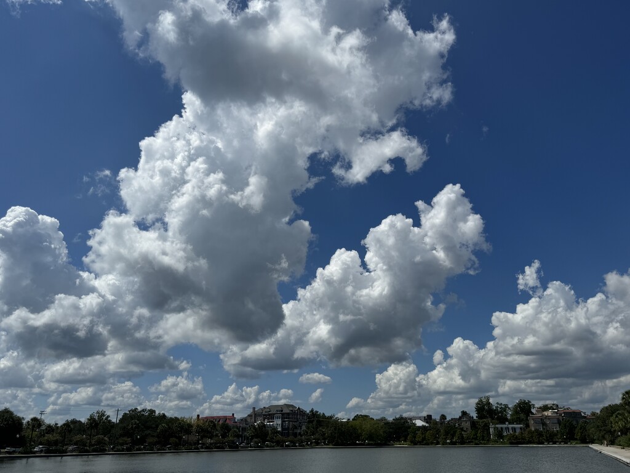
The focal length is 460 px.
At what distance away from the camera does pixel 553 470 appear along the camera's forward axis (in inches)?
2266

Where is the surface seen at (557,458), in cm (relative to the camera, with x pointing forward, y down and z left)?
(7956, 3850, -4213)

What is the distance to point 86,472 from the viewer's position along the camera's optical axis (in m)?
61.7

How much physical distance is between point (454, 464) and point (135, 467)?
163 ft

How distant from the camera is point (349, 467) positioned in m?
70.4

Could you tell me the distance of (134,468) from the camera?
224 ft

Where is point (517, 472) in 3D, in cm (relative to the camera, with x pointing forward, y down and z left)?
(5716, 2942, -2520)

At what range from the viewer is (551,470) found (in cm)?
5769

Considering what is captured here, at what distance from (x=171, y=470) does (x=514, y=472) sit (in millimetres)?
46544

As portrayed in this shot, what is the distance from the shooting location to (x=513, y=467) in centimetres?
6525

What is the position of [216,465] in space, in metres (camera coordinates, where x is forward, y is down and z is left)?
(76.06, 37.93, 16.39)

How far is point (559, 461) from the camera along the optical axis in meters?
72.4

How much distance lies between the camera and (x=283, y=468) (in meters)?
68.6

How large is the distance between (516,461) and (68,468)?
7047cm

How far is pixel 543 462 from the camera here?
71688mm
